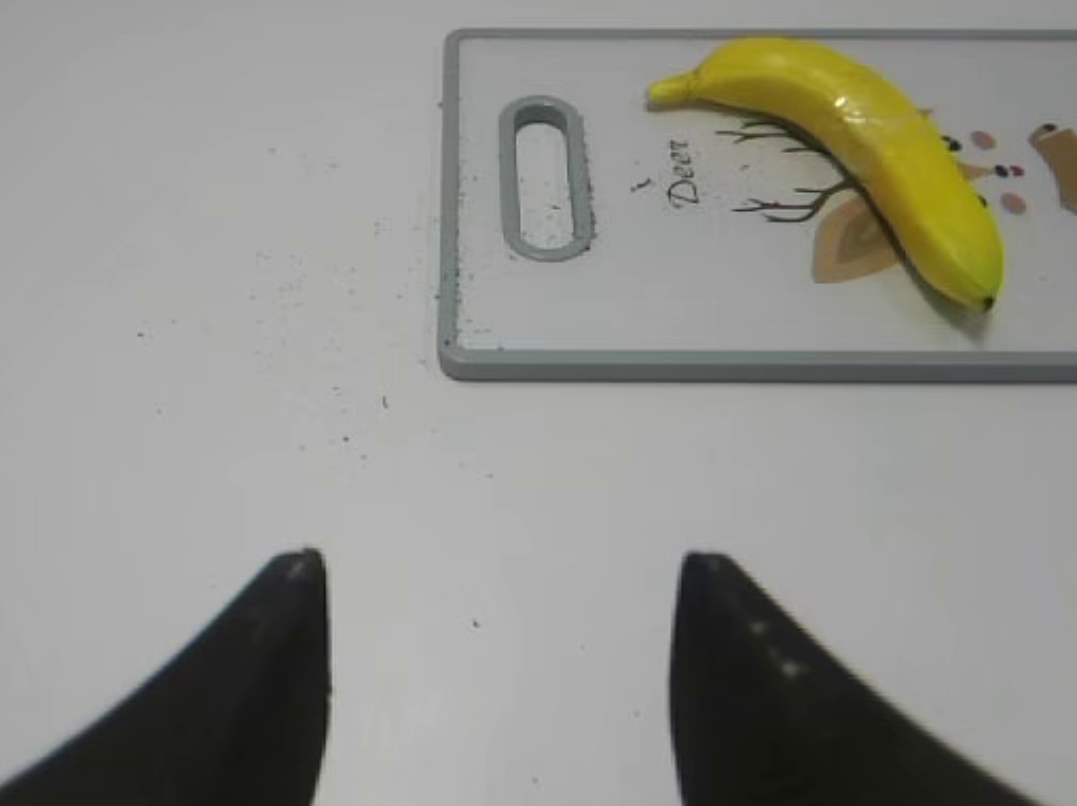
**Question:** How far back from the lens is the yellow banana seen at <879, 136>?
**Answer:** 0.448 metres

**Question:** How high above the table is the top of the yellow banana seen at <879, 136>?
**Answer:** 0.036 metres

